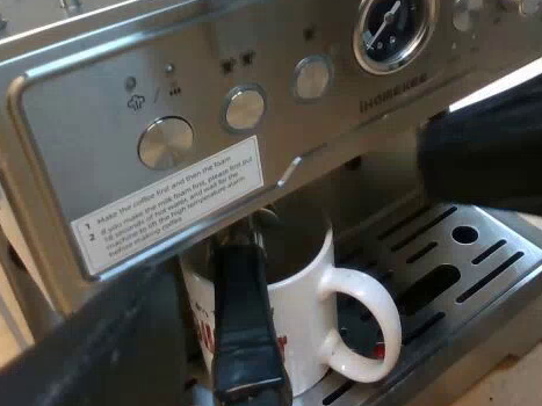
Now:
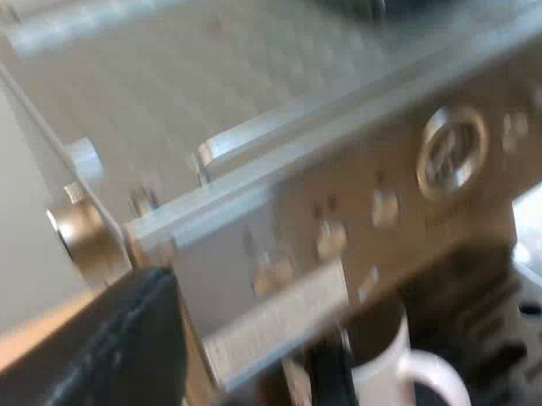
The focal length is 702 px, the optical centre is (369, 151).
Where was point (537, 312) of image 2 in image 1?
[472, 239]
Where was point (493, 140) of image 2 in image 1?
[443, 14]
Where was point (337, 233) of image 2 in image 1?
[251, 98]
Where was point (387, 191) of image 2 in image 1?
[315, 55]
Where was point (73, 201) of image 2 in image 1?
out of view
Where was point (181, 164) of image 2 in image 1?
out of view
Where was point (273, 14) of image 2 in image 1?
out of view
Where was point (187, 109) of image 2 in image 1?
out of view
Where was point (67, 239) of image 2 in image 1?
out of view
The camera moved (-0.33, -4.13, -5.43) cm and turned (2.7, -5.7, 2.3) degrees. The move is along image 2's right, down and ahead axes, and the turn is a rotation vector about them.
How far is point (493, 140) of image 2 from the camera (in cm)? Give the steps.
Match in image 1: (443, 14)
Lens distortion: small
Without the rotation = (443, 14) rotated by (-2.7, 5.7, -2.3) degrees = (509, 42)
Disparity in y = 42 - 140 = -98 px
Pixels from centre = 42 - 151 = -109 px
Depth = (focal length * move down - pixels from centre * move ahead) / disparity = (702 * (-4.13) - (-109) * (-5.43)) / (-98) = (-2899.26 - 591.87) / (-98) = -3491.13 / (-98) = 35.6 cm
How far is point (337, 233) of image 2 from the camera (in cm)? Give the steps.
Match in image 1: (251, 98)
Lens distortion: small
Without the rotation = (251, 98) rotated by (-2.7, 5.7, -2.3) degrees = (321, 135)
Disparity in y = 135 - 233 = -98 px
Pixels from centre = 135 - 151 = -16 px
Depth = (focal length * move down - pixels from centre * move ahead) / disparity = (702 * (-4.13) - (-16) * (-5.43)) / (-98) = (-2899.26 - 86.88) / (-98) = -2986.14 / (-98) = 30.5 cm
